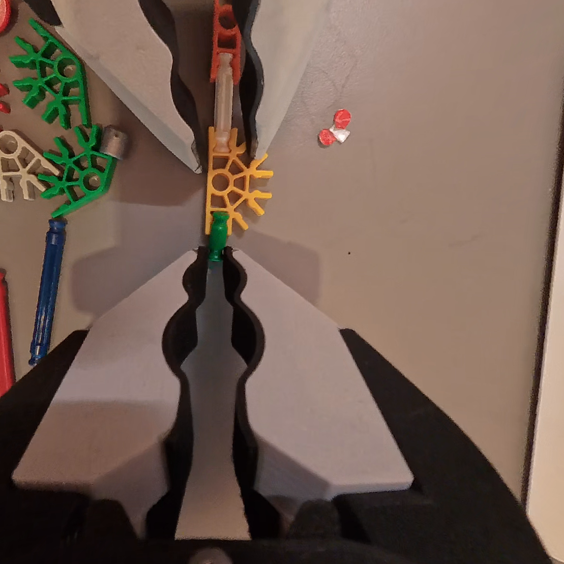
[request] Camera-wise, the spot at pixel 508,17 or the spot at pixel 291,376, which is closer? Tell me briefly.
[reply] It looks like the spot at pixel 291,376 is nearer.
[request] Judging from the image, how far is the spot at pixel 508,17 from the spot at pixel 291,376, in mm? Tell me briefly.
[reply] It's about 162 mm.
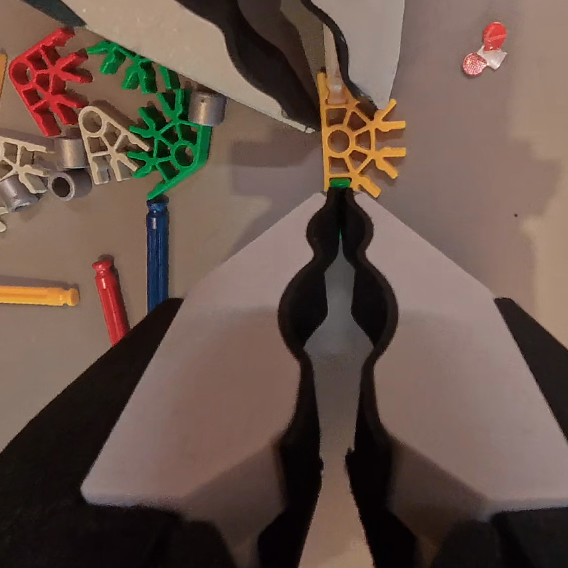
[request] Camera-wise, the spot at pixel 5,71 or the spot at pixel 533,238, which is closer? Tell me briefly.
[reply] It looks like the spot at pixel 533,238 is nearer.
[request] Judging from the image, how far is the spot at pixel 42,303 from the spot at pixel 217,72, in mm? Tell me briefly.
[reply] It's about 114 mm.
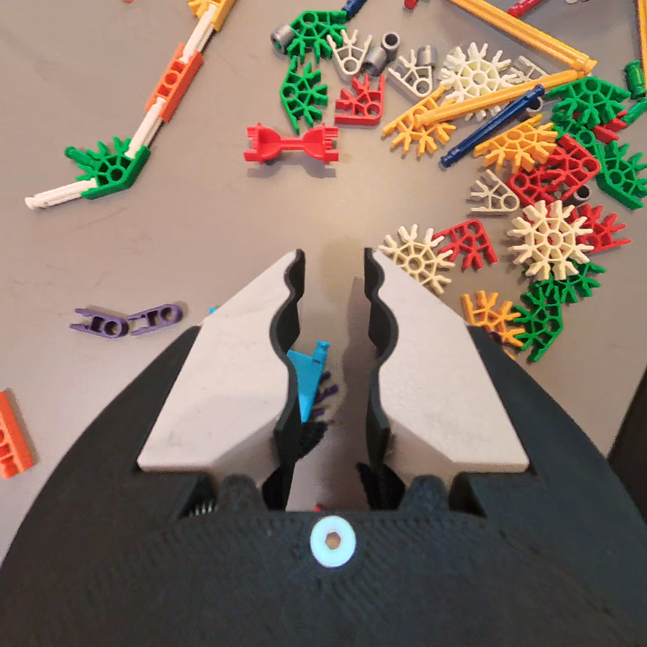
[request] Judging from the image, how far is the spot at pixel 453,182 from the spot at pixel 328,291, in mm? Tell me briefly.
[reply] It's about 83 mm.
